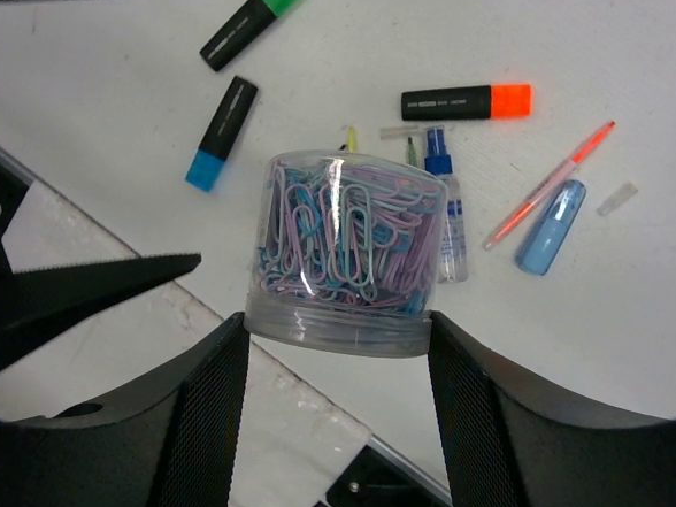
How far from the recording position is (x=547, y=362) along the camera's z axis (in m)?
0.404

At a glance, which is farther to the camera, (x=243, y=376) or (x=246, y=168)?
(x=246, y=168)

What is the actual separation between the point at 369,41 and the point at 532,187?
0.188 metres

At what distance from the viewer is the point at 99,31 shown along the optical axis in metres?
0.415

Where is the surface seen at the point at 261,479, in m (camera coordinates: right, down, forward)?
(-0.077, 0.227, 0.452)

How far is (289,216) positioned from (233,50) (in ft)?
1.031

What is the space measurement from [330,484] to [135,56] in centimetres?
44.8

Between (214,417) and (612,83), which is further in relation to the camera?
(612,83)

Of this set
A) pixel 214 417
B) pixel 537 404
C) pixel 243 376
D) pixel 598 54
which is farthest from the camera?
pixel 598 54

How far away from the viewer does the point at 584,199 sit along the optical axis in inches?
14.98

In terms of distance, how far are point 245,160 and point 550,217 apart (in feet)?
0.888

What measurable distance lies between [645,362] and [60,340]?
0.560 meters

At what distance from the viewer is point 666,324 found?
0.386m

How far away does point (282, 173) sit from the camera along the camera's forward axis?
5.57 inches

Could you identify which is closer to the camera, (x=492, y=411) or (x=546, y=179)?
(x=492, y=411)

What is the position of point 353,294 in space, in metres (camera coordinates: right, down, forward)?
(0.004, 0.011, 0.123)

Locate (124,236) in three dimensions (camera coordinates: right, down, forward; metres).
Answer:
(-0.207, -0.017, 0.440)

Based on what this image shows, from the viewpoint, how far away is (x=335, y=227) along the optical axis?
128 mm

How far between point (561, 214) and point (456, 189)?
89 millimetres

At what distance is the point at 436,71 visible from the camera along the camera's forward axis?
0.381 metres

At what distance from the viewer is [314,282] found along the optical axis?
0.125 metres

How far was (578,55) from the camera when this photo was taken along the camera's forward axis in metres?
0.365

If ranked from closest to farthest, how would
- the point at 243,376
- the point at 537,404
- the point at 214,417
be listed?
the point at 537,404
the point at 214,417
the point at 243,376
